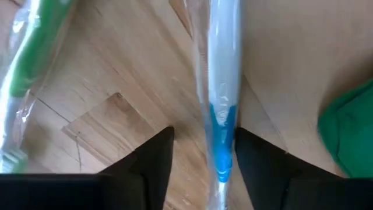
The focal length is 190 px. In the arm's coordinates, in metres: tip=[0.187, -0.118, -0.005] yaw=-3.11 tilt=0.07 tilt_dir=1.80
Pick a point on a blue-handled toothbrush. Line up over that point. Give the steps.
Blue-handled toothbrush: pixel (221, 105)
Going straight down, the gripper lands at: (205, 138)
Offset right in the image ~ 0.007 m
Offset up in the image ~ 0.025 m
Image right, in the arm's axes = (cos(yaw), sin(yaw)) = (cos(-3.11), sin(-3.11)) = (-1.000, -0.032)
Image up, in the arm's axes = (-sin(yaw), cos(yaw)) = (0.032, -1.000)
Move = offset right * image right + offset up * image up = 0.007 * (-1.000, -0.032) + 0.025 * (0.032, -1.000) = (-0.006, -0.025) m
New position = tip + move = (0.187, -0.118) + (-0.006, -0.025) = (0.181, -0.143) m
Distance to move = sqrt((-0.006)**2 + (-0.025)**2) = 0.026 m
Lined up before moving (within 0.02 m)? 0.026 >= 0.02, so no
